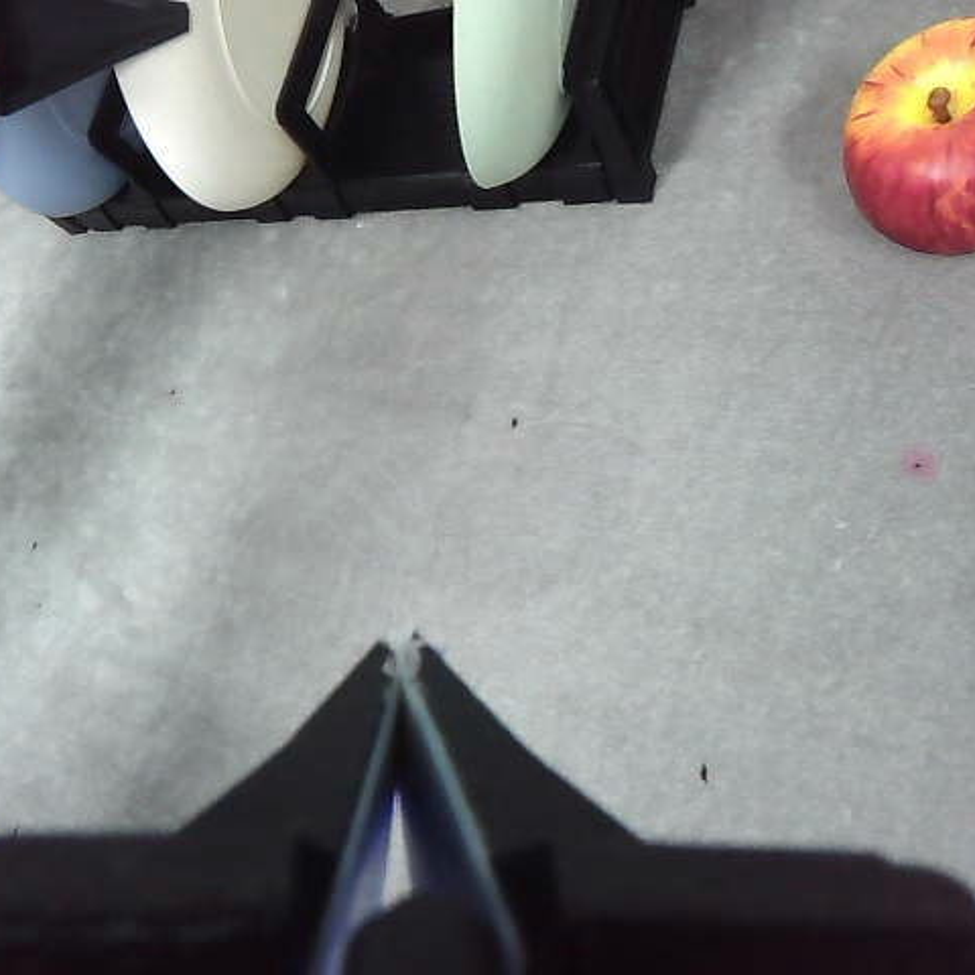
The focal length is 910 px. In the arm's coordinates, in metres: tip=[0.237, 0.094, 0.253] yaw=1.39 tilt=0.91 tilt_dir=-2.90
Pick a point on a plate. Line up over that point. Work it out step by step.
Plate: at (200, 92)
Where the gripper would land: (732, 838)
Gap right in the image ≈ -0.157 m
Gap up in the image ≈ 0.293 m
Image right, in the arm's axes = (cos(yaw), sin(yaw)) = (cos(1.39), sin(1.39)) = (0.180, 0.984)
Image up, in the arm's axes = (-sin(yaw), cos(yaw)) = (-0.984, 0.180)
Move = gap right · image right + gap up · image up = -0.157 · (0.180, 0.984) + 0.293 · (-0.984, 0.180) = (-0.317, -0.102) m
Target = tip + move = (0.237, 0.094) + (-0.317, -0.102) = (-0.080, -0.008) m
Distance to move = √((-0.317)² + (-0.102)²) = 0.333 m
Lined up to begin with (within 0.02 m)? 0.333 ≥ 0.02, so no
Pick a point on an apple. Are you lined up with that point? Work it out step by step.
Apple: at (945, 133)
Where the gripper would land: (732, 838)
Gap right in the image ≈ 0.108 m
Gap up in the image ≈ 0.207 m
Image right, in the arm's axes = (cos(yaw), sin(yaw)) = (cos(1.39), sin(1.39)) = (0.180, 0.984)
Image up, in the arm's axes = (-sin(yaw), cos(yaw)) = (-0.984, 0.180)
Move = gap right · image right + gap up · image up = 0.108 · (0.180, 0.984) + 0.207 · (-0.984, 0.180) = (-0.184, 0.144) m
Target = tip + move = (0.237, 0.094) + (-0.184, 0.144) = (0.053, 0.238) m
Distance to move = √((-0.184)² + 0.144²) = 0.234 m
Lined up (within 0.02 m)? 0.234 ≥ 0.02, so no
